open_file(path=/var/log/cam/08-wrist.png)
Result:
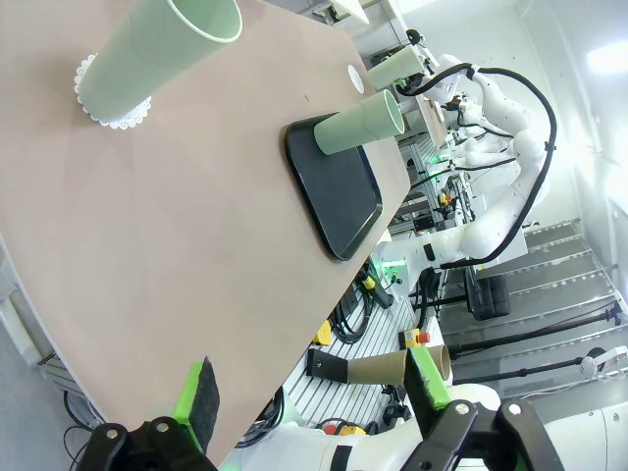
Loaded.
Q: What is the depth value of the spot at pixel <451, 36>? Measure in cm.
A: The spot at pixel <451, 36> has a depth from the camera of 383.8 centimetres.
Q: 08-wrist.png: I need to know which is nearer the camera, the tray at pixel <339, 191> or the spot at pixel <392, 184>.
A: Of the spot at pixel <392, 184> and the tray at pixel <339, 191>, the one nearer the lens is the tray at pixel <339, 191>.
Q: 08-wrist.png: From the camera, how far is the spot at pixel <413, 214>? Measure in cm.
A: The camera is separated from the spot at pixel <413, 214> by 300.1 centimetres.
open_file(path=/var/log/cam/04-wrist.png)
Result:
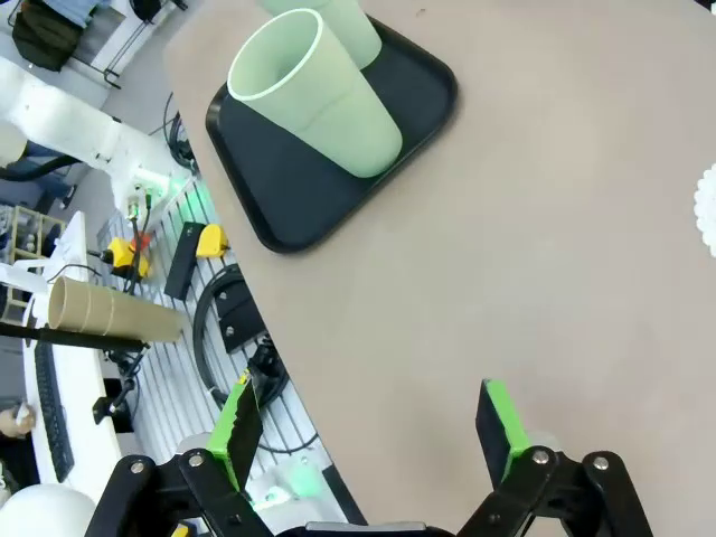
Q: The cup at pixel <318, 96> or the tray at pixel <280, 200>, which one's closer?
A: Of the cup at pixel <318, 96> and the tray at pixel <280, 200>, the one nearer the lens is the cup.
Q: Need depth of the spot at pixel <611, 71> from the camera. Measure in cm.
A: The spot at pixel <611, 71> has a depth from the camera of 28.7 centimetres.
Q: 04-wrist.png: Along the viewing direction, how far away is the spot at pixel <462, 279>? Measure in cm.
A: The image puts the spot at pixel <462, 279> at a depth of 32.1 centimetres.
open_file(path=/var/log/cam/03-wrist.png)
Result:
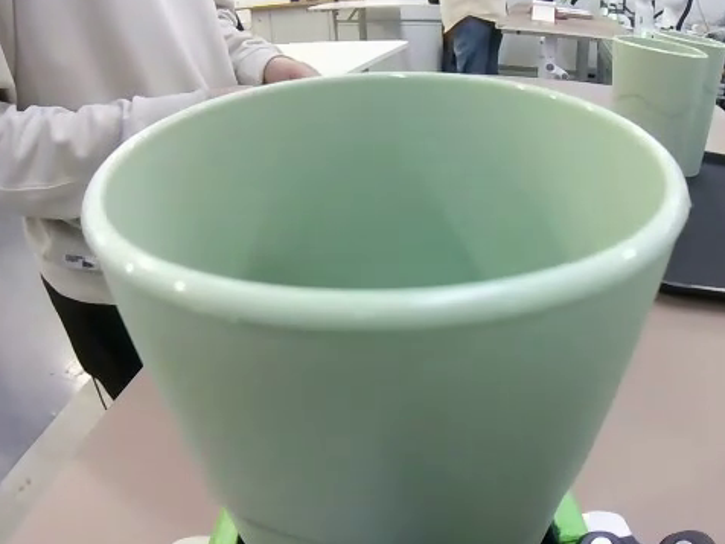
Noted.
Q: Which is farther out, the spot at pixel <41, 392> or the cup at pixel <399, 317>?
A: Between the spot at pixel <41, 392> and the cup at pixel <399, 317>, the more distant from the lens is the spot at pixel <41, 392>.
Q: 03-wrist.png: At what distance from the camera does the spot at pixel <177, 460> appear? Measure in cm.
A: The distance from the camera to the spot at pixel <177, 460> is 26.8 centimetres.
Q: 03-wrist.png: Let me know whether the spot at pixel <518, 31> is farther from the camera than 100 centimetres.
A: Yes
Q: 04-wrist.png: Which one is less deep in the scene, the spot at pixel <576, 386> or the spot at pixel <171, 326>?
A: Of the spot at pixel <171, 326> and the spot at pixel <576, 386>, the one nearer the lens is the spot at pixel <576, 386>.
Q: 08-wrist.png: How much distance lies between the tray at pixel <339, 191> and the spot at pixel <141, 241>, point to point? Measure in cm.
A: As the crow flies, the tray at pixel <339, 191> to the spot at pixel <141, 241> is 45.1 centimetres.
